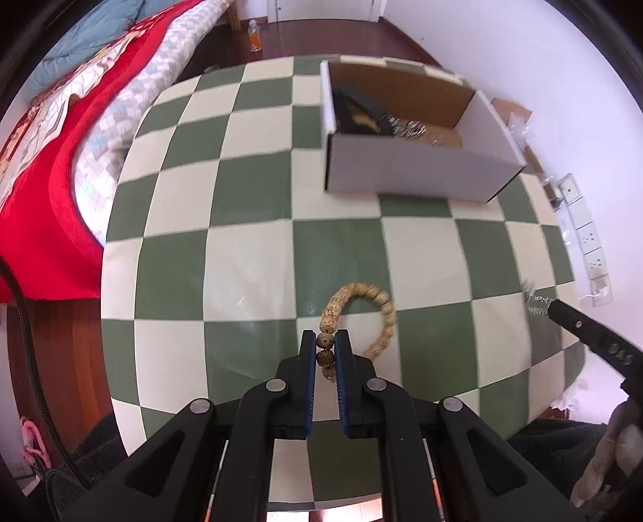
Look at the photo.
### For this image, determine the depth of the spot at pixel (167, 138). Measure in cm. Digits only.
22.6

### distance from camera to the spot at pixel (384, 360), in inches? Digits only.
6.8

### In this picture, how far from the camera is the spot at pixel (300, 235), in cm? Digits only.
19.6

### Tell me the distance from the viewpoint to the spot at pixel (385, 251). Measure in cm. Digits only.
19.6

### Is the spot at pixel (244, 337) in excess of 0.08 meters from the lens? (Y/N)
Y.

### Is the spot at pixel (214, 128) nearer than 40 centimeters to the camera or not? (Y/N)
Y.

